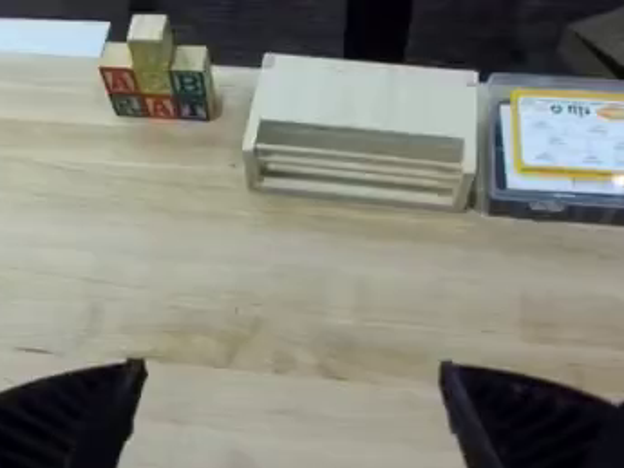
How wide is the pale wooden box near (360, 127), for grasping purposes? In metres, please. About 0.116 m.
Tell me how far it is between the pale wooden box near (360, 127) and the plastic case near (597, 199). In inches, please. About 7.7 in.
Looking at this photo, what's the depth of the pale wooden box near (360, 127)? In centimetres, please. About 53.6 cm.
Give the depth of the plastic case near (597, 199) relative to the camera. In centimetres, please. About 52.2 cm.
